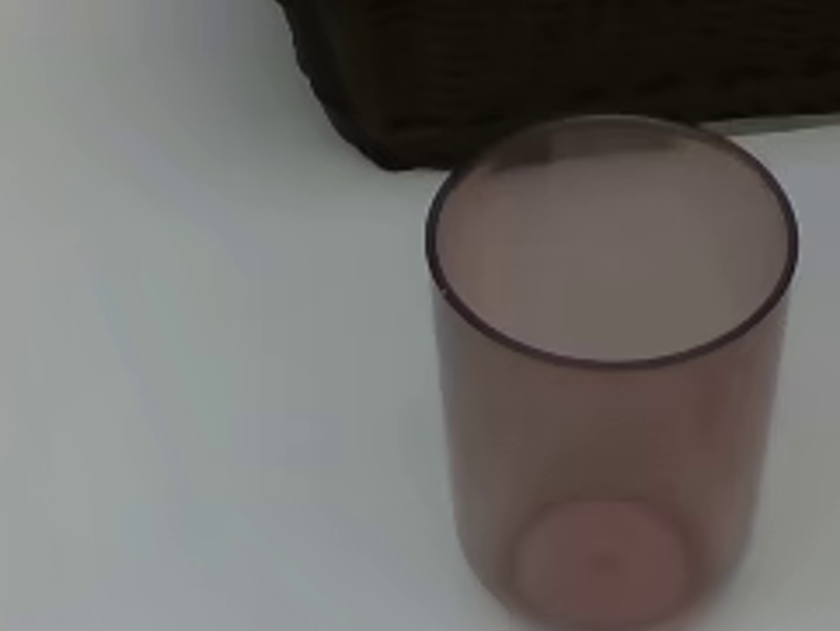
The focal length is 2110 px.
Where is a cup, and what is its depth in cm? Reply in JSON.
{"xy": [611, 252], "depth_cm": 42.8}
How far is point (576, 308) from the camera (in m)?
0.433
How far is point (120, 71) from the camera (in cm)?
58.7
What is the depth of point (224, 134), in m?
0.568
